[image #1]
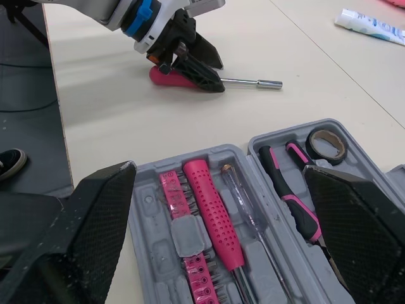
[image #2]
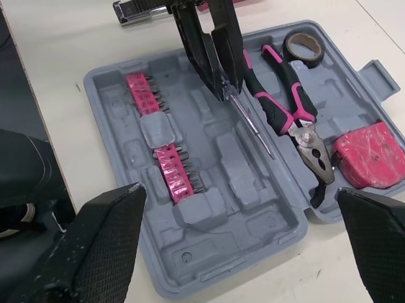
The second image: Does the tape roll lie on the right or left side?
Right
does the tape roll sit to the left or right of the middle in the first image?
Right
